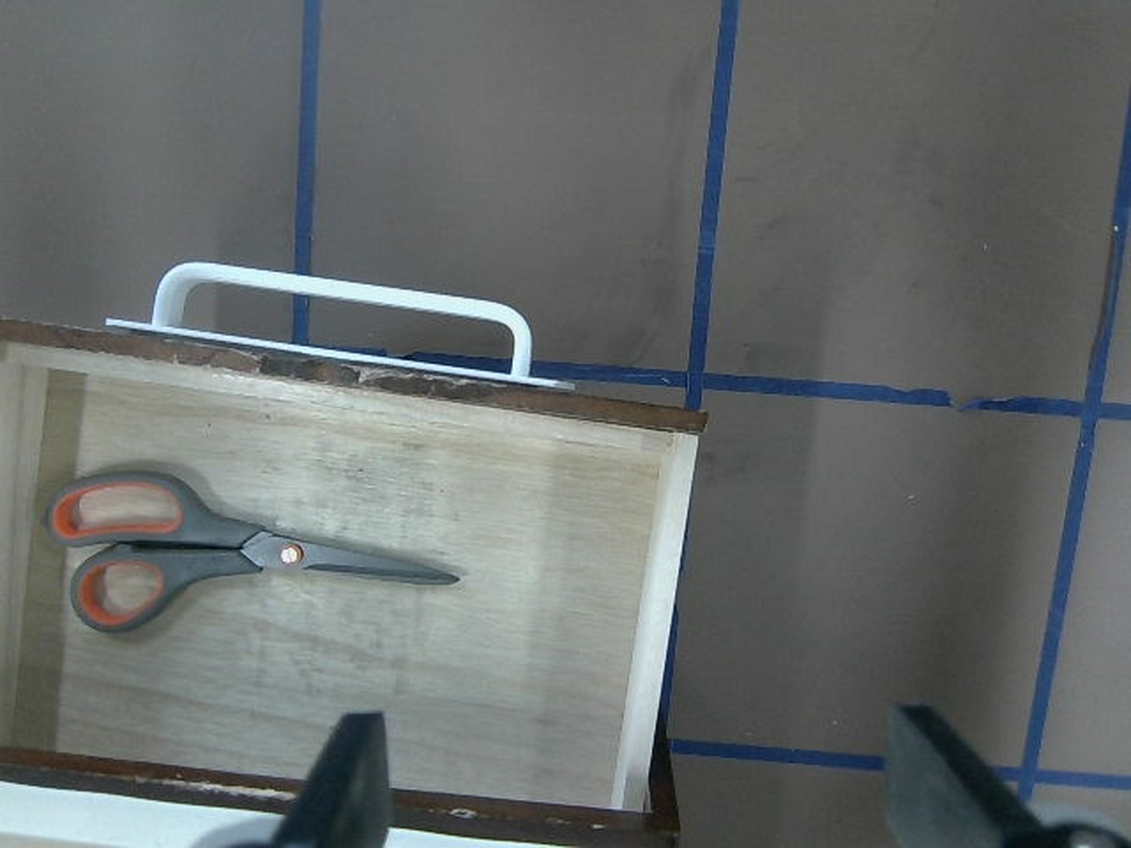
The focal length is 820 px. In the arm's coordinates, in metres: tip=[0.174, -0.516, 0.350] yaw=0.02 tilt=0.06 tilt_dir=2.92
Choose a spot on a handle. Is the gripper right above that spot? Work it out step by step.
Handle: at (182, 278)
Going straight down, the gripper lands at: (622, 509)
Offset right in the picture ≈ -0.189 m
Offset up in the picture ≈ 0.109 m
Picture right, in the arm's axes = (cos(yaw), sin(yaw)) = (cos(0.02), sin(0.02)) = (1.000, 0.020)
Picture up, in the arm's axes = (-sin(yaw), cos(yaw)) = (-0.020, 1.000)
Move = offset right × picture right + offset up × picture up = -0.189 × (1.000, 0.020) + 0.109 × (-0.020, 1.000) = (-0.191, 0.105) m
Goal = tip + move = (0.174, -0.516) + (-0.191, 0.105) = (-0.017, -0.411) m
Length of the move = √((-0.191)² + 0.105²) = 0.218 m
Lined up (within 0.02 m)? 0.218 ≥ 0.02, so no
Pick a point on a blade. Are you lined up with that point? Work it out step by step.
Blade: at (273, 552)
Going straight down, the gripper lands at: (622, 509)
Offset right in the picture ≈ -0.163 m
Offset up in the picture ≈ -0.017 m
Picture right, in the arm's axes = (cos(yaw), sin(yaw)) = (cos(0.02), sin(0.02)) = (1.000, 0.020)
Picture up, in the arm's axes = (-sin(yaw), cos(yaw)) = (-0.020, 1.000)
Move = offset right × picture right + offset up × picture up = -0.163 × (1.000, 0.020) + (-0.017) × (-0.020, 1.000) = (-0.163, -0.020) m
Goal = tip + move = (0.174, -0.516) + (-0.163, -0.020) = (0.011, -0.536) m
Length of the move = √((-0.163)² + (-0.020)²) = 0.164 m
Lined up (within 0.02 m)? 0.164 ≥ 0.02, so no
